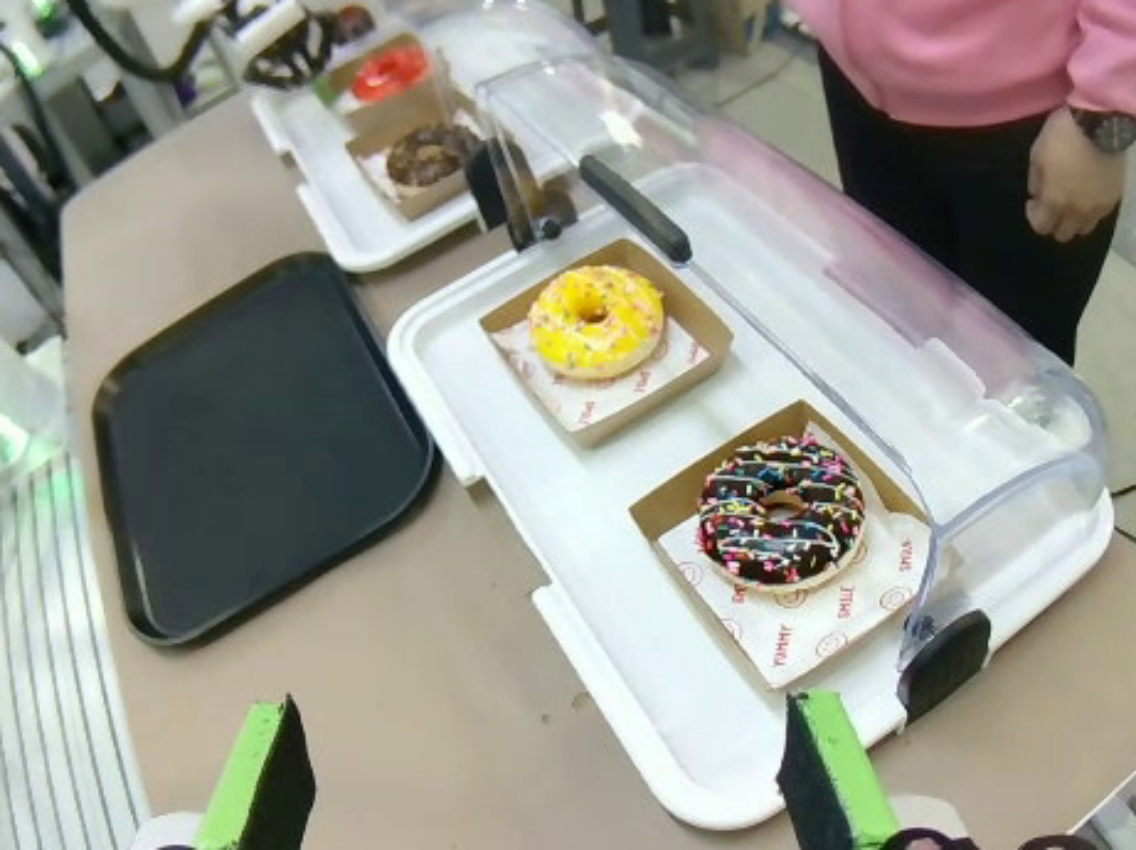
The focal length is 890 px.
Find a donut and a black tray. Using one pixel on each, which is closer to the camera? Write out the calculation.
Donut: at (784, 501), depth ≈ 48.3 cm
Black tray: at (264, 447), depth ≈ 66.2 cm
Compare the depths: 48.3 < 66.2
Closer: donut
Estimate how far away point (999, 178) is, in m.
0.793
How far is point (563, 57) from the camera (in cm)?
57.1
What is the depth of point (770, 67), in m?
2.328
